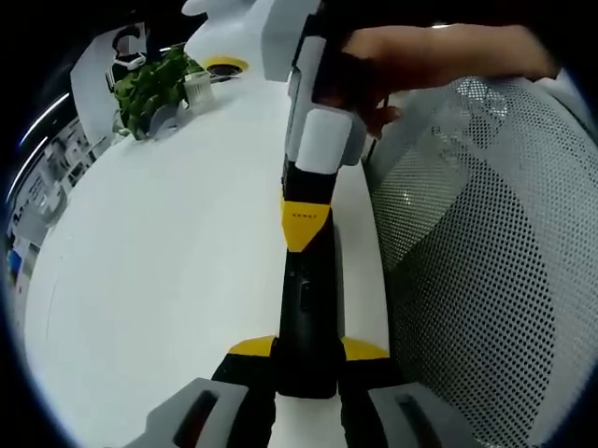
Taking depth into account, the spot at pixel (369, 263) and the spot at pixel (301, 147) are 11.3 centimetres apart.
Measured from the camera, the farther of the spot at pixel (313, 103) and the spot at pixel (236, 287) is the spot at pixel (236, 287).
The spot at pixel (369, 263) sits 15.9 centimetres from the camera.
